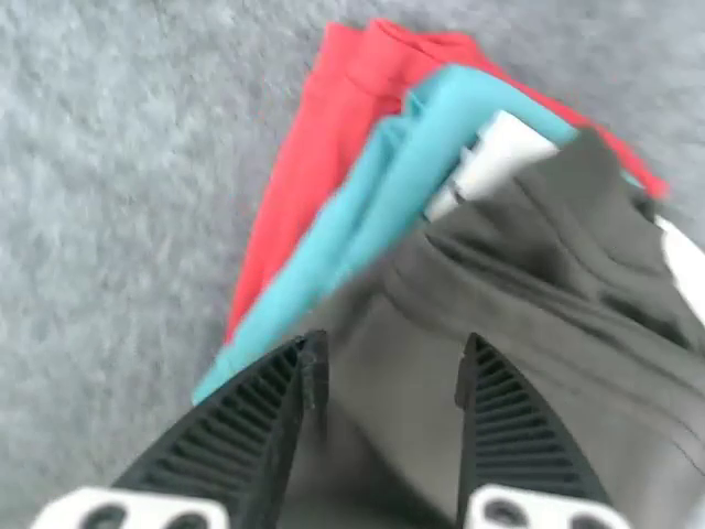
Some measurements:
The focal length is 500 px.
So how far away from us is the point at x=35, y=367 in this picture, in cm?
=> 19.2
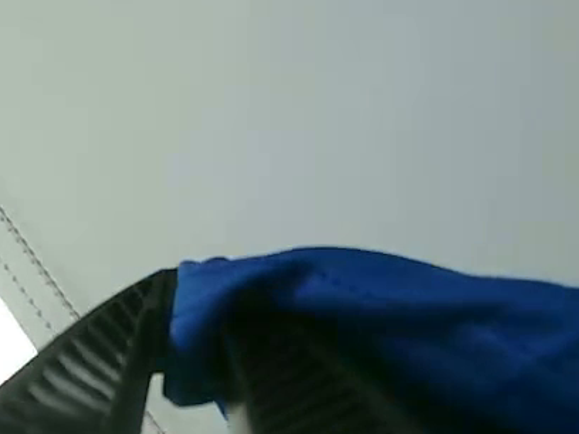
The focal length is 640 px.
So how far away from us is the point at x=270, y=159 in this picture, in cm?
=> 58.8
